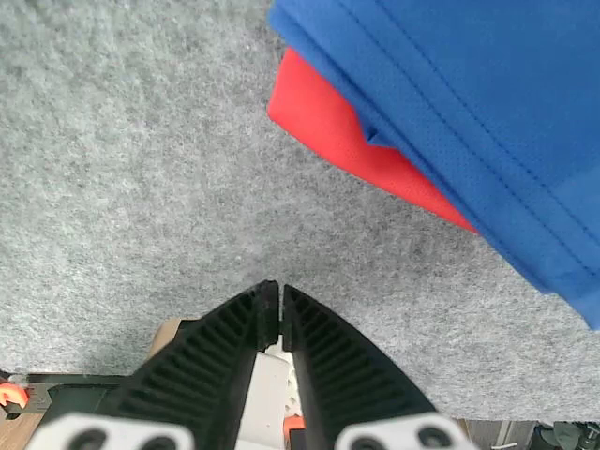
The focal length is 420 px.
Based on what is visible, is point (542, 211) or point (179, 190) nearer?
point (542, 211)

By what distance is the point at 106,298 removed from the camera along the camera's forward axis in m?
0.238

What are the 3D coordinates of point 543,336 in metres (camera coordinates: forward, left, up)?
(0.232, -0.127, -0.060)

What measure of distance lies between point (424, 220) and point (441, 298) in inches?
1.99

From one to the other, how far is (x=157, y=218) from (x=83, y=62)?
0.074m

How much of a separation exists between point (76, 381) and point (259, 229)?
184 mm

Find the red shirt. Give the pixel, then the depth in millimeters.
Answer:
(328,127), 142 millimeters

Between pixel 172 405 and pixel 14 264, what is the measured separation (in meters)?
0.198

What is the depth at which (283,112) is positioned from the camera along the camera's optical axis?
0.143m

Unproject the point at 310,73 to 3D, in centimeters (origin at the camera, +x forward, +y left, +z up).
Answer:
(13.3, 0.0, 4.8)

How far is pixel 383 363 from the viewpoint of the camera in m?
0.096

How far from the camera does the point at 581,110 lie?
0.114 metres

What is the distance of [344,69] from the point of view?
0.375 feet

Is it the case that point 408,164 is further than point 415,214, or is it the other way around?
point 415,214

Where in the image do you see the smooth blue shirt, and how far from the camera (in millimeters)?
(469, 112), 116 millimeters

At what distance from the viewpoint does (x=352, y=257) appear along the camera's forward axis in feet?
0.691

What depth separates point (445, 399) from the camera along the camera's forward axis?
0.881 ft

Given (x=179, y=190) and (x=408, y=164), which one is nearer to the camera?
(x=408, y=164)

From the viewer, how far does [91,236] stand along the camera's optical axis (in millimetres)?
215
